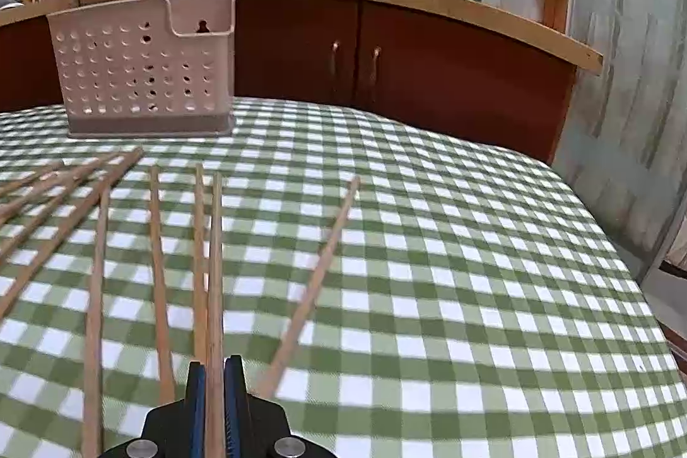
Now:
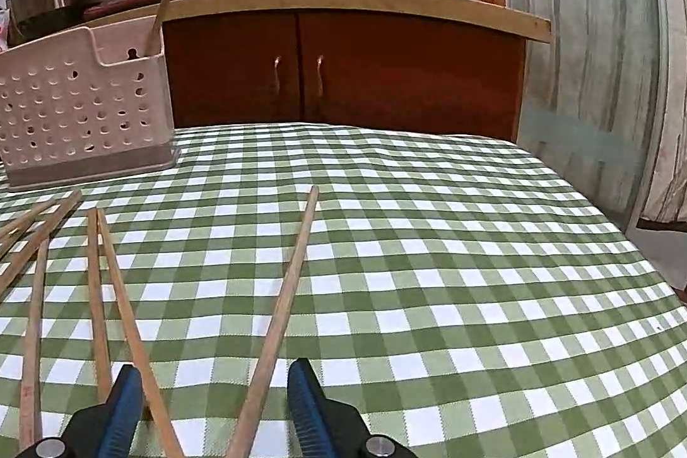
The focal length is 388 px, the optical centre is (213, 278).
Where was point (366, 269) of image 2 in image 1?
[390, 258]
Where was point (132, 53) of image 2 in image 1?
[203, 26]
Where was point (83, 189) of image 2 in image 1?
[144, 145]
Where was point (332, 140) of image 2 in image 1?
[378, 134]
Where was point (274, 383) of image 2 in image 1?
[303, 341]
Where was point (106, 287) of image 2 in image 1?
[165, 239]
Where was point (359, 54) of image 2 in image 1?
[415, 52]
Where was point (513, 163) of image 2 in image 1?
[542, 185]
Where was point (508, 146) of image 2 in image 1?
[542, 167]
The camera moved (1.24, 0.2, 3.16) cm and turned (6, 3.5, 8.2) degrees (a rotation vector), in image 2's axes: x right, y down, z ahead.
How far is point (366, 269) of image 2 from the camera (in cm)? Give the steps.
In image 1: (390, 258)
Lens distortion: too large to triangulate
Depth by eye ~ 19.4 cm
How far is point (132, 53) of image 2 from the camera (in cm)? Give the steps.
In image 1: (203, 26)
Lens distortion: too large to triangulate
Depth by eye ~ 32.9 cm
